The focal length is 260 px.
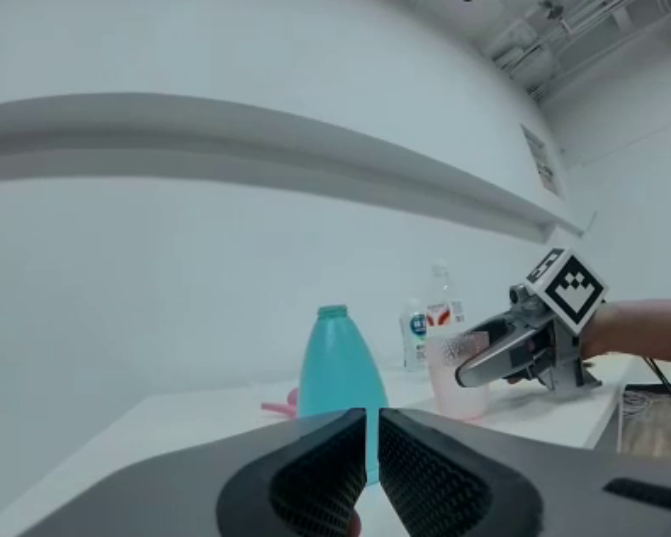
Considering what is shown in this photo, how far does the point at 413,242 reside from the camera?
0.96 m

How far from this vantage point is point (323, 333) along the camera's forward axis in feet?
0.58

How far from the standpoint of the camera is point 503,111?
1.38m

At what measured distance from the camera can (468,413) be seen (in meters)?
0.23

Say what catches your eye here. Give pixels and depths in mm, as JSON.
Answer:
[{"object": "cup", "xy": [451, 364], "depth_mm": 239}]

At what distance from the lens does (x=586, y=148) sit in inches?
59.17

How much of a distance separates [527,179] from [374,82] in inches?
42.14

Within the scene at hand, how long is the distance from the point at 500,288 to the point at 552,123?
2101 mm

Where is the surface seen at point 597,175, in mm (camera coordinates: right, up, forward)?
(2148, 843, 1439)

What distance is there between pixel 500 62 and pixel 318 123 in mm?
2254

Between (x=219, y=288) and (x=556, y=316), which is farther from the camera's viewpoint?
(x=219, y=288)

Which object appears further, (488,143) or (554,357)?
(488,143)

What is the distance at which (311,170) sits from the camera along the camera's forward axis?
86.9 cm

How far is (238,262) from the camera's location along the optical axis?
71.0 centimetres

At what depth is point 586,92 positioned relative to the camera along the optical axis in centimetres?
143.6

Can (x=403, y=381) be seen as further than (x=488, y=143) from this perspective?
No

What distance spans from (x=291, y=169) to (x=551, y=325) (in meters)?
0.83

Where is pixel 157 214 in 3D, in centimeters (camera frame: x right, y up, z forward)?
(-49.2, 14.9, 65.3)
